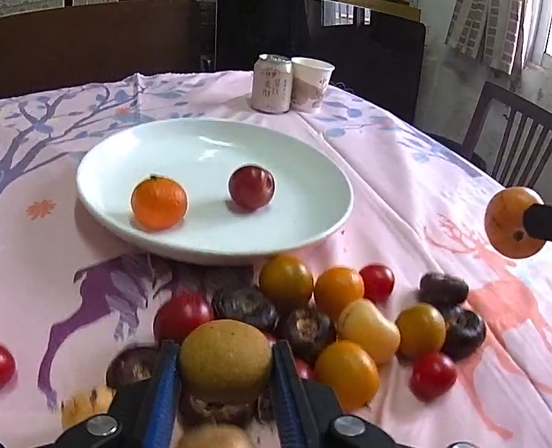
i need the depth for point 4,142 It's roughly 17 in from the lens.
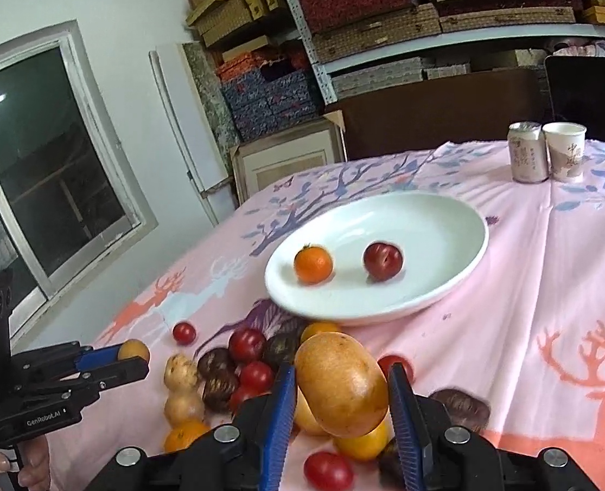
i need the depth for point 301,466 It's roughly 8 in from the lens.
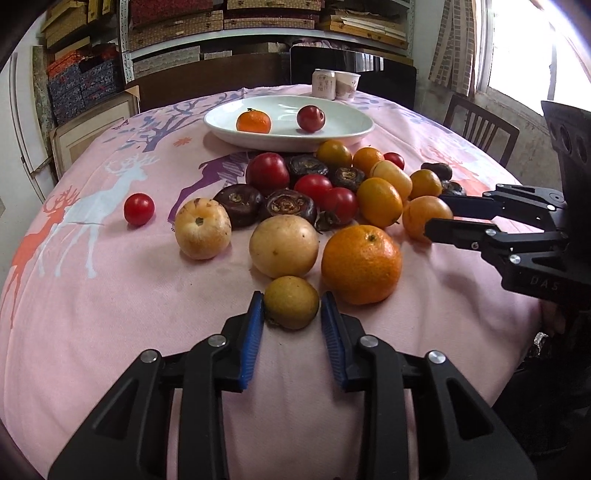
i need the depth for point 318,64 It's roughly 39 in from the lens.
